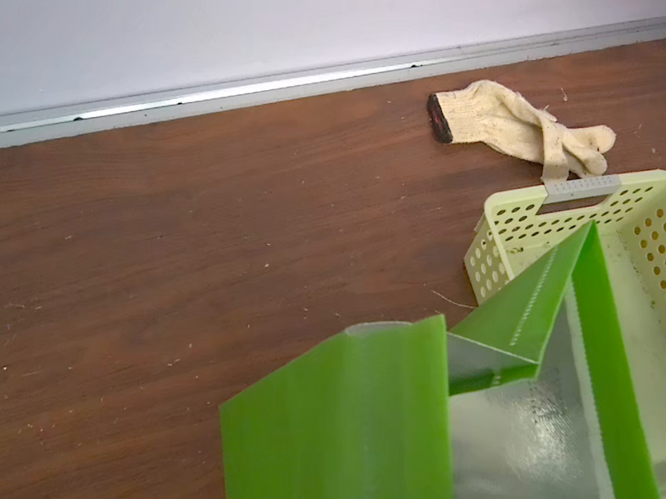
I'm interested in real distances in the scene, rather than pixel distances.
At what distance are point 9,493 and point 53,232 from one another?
19.4 cm

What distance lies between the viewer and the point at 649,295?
17.46 inches

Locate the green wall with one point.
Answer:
(369,478)

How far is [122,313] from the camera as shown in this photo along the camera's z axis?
40.3cm

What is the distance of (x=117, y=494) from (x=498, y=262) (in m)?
0.332

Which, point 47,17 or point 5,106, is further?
point 5,106

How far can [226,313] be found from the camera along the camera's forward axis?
409 millimetres

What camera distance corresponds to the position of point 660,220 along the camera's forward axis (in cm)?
42.5

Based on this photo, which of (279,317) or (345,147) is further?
(345,147)

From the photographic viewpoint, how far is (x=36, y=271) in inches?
16.30

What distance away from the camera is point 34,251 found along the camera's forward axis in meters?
0.421

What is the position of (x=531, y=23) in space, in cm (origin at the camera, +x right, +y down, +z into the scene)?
(25.7, -26.7, 57.9)

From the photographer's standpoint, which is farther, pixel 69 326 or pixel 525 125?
pixel 525 125

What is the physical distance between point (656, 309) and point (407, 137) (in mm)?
311

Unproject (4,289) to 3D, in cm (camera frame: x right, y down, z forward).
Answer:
(-26.0, 3.2, 40.5)

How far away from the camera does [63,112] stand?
48.3 cm

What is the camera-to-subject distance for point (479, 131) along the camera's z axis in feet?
1.668

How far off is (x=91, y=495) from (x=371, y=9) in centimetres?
47.9
